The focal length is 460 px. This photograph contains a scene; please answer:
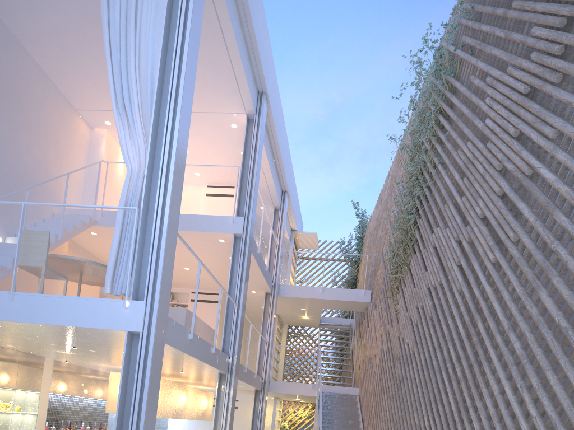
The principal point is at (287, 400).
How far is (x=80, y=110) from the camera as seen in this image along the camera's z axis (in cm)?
461

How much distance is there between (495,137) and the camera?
2.32m

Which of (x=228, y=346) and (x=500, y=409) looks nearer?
(x=500, y=409)

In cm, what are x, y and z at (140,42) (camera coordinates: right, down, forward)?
(-85, -209, 269)

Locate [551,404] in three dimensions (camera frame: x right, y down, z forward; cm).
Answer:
(92, 1, 160)

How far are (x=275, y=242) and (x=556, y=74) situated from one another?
4750mm

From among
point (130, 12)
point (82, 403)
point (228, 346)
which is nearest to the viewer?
point (130, 12)

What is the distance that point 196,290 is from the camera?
10.4 feet

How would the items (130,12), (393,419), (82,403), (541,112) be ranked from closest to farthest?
(541,112)
(130,12)
(393,419)
(82,403)

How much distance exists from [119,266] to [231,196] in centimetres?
366

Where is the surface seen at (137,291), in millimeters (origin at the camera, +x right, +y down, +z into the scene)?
(-812, -587, 2498)

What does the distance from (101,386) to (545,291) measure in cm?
503

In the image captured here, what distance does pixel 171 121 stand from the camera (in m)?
2.48

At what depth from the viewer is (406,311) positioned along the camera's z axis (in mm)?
3918

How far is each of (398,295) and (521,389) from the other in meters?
2.60

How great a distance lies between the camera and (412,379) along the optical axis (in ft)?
11.3

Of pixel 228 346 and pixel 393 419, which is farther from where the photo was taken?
pixel 228 346

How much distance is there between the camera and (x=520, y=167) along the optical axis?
200cm

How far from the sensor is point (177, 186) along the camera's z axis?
2529 millimetres

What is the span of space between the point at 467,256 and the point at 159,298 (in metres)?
1.80

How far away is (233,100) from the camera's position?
4.24 metres

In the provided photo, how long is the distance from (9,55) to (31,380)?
266cm
